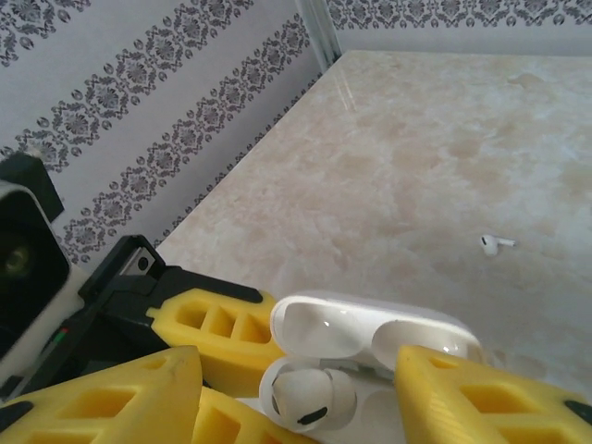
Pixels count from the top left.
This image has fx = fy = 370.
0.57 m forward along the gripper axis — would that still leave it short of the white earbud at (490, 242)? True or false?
false
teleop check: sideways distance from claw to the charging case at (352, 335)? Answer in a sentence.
To be in line with the charging case, the fingertips should slide 0.016 m right.
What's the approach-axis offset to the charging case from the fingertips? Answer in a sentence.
Looking down the gripper's axis, the fingertips are behind the charging case by 0.012 m.
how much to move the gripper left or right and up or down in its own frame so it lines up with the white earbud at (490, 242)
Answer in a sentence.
In gripper coordinates, pointing the fingers straight at the white earbud at (490, 242) calls for a shift of 0.199 m right and 0.104 m down.
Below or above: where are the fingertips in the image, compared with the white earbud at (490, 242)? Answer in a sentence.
The fingertips appear below the white earbud at (490, 242) in the image.
